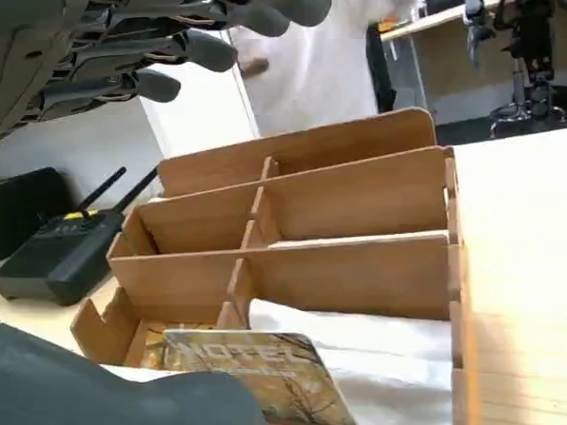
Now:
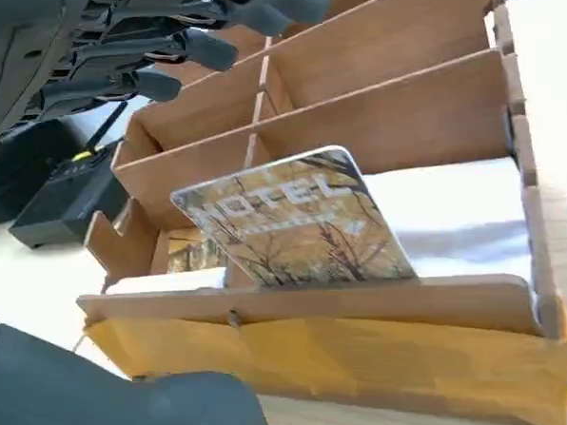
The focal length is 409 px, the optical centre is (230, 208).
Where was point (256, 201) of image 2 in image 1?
[234, 351]
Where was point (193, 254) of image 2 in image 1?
[168, 351]
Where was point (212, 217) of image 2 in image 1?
[195, 353]
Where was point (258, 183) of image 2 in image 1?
[238, 341]
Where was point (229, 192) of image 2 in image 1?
[213, 341]
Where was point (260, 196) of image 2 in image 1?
[237, 349]
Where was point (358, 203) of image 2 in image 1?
[315, 371]
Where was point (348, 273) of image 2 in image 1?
[303, 415]
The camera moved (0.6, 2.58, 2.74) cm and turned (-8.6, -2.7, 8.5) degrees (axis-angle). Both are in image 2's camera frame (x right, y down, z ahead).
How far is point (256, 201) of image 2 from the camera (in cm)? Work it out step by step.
Same point in image 1: (234, 351)
Lens distortion: small
Corrected for the turn = (234, 351) rotated by (8.6, 2.7, -8.5) degrees = (269, 282)
Parallax in y = 282 - 201 = 81 px
Pixels from centre = 282 - 208 = 74 px
Depth = (focal length · move down - pixels from centre · move ahead) / parallax = (409 · 2.58 - 74 · 2.74) / 81 = (1055.22 - 202.76) / 81 = 852.46 / 81 = 10.5 cm
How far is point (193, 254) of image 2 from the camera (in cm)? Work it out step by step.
Same point in image 1: (168, 351)
Lens distortion: small
Corrected for the turn = (168, 351) rotated by (8.6, 2.7, -8.5) degrees = (206, 290)
Parallax in y = 290 - 254 = 36 px
Pixels from centre = 290 - 208 = 82 px
Depth = (focal length · move down - pixels from centre · move ahead) / parallax = (409 · 2.58 - 82 · 2.74) / 36 = (1055.22 - 224.68) / 36 = 830.54 / 36 = 23.1 cm
